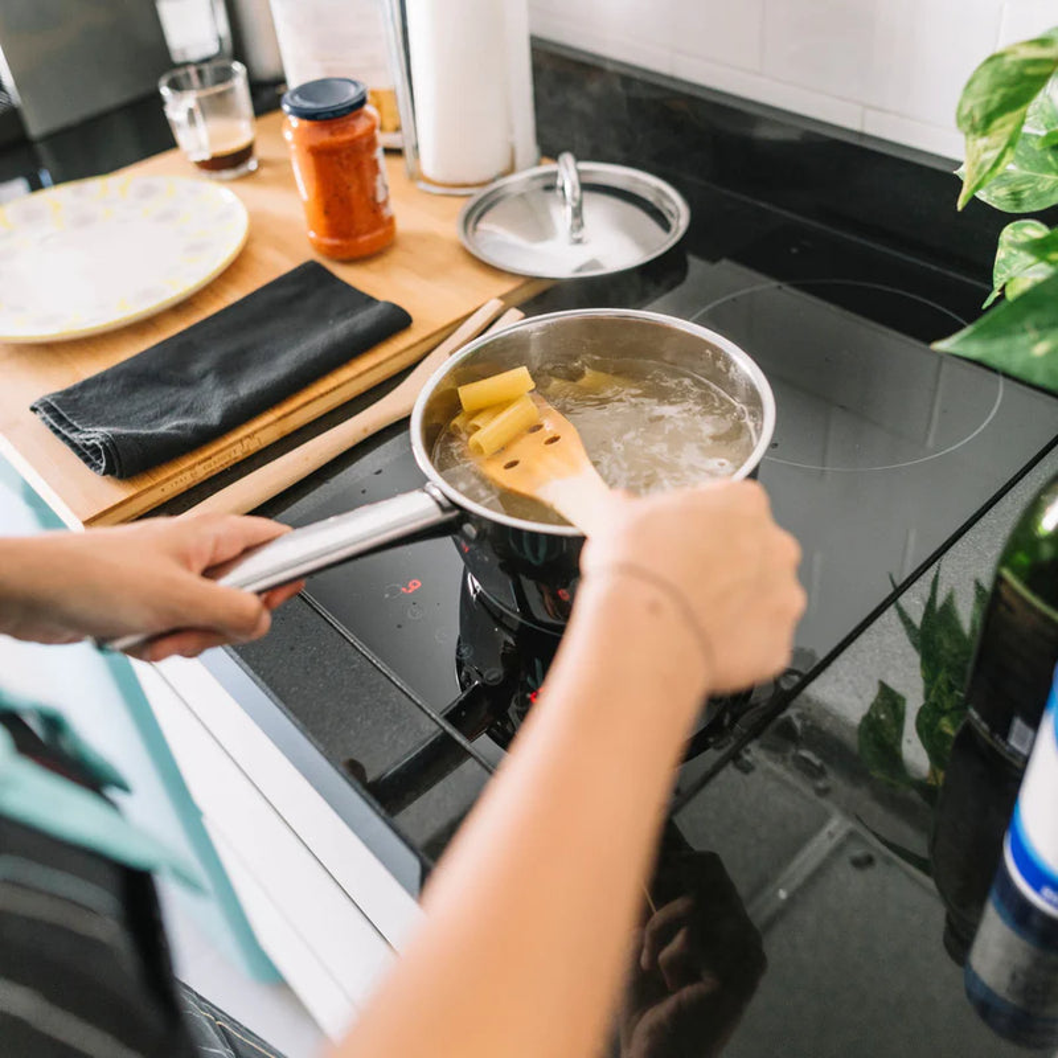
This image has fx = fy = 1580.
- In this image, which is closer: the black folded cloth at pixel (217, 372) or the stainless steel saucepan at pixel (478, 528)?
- The stainless steel saucepan
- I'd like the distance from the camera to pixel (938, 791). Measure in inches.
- About 29.1 inches
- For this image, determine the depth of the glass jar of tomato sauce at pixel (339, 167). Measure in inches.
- About 41.1 inches
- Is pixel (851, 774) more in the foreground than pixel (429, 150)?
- Yes
